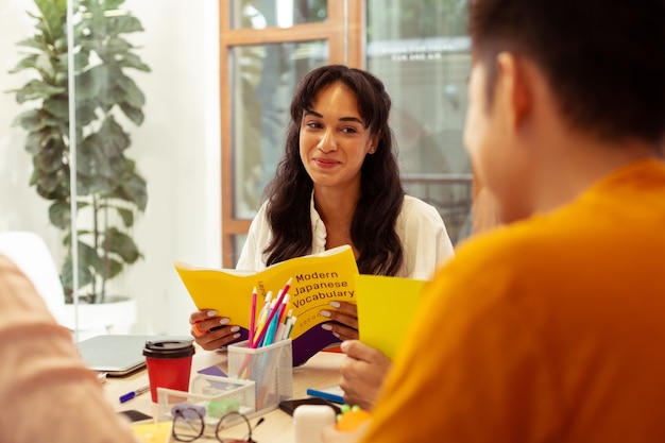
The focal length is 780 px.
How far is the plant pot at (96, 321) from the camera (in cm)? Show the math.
Opposite edges: (63, 322), (137, 312)
Real span across the view: about 36.4 cm
Span in pixels = sqrt((137 - 63)^2 + (322 - 312)^2) = 75 px
Distance from the camera = focal length * real span / span in pixels = 780 * 36.4 / 75 = 378.6 cm
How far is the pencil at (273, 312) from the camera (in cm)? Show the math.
Opposite edges: (287, 281), (255, 348)
Real span across the view: about 13.9 cm
Span in pixels = sqrt((287 - 255)^2 + (348 - 281)^2) = 74 px
Distance from the camera = focal length * real span / span in pixels = 780 * 13.9 / 74 = 146.5 cm
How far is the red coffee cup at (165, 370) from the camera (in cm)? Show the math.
Opposite edges: (156, 340), (156, 402)
Real span across the view: about 11.5 cm
Span in pixels = 402 - 340 = 62 px
Distance from the camera = focal length * real span / span in pixels = 780 * 11.5 / 62 = 144.7 cm
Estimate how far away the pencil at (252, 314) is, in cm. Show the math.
Opposite edges: (255, 287), (251, 348)
Real span across the view: about 11.8 cm
Span in pixels = sqrt((255 - 251)^2 + (348 - 287)^2) = 61 px
Distance from the camera = focal length * real span / span in pixels = 780 * 11.8 / 61 = 150.9 cm
